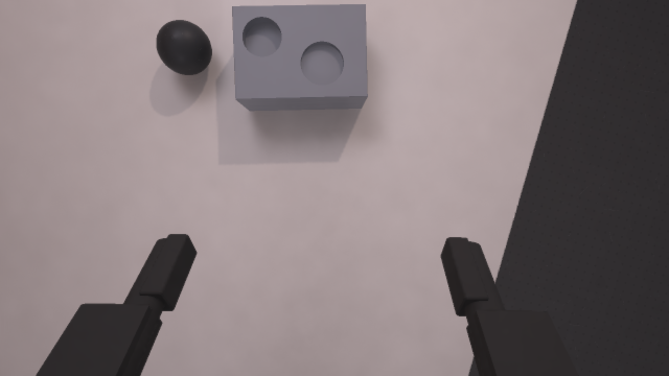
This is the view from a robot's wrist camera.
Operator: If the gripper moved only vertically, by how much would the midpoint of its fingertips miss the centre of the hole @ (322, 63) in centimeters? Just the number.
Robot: 11.0
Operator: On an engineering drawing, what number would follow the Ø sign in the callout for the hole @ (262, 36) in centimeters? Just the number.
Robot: 2.8
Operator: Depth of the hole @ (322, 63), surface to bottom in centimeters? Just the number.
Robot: 0.5
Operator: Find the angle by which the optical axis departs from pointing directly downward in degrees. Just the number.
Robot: 3
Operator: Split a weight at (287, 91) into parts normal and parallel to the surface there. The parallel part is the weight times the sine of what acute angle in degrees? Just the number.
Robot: 0
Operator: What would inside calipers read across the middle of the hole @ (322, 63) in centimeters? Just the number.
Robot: 3.1
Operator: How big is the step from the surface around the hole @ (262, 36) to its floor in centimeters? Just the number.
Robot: 0.9
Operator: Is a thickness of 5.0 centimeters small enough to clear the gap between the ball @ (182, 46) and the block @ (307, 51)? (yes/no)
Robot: No
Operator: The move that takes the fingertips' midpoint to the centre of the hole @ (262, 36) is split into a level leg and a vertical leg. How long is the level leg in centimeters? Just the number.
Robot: 13.6
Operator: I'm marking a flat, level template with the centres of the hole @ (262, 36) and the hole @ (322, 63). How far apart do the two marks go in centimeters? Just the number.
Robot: 4.7
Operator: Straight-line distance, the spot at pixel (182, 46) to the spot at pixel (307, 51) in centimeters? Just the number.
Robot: 9.1
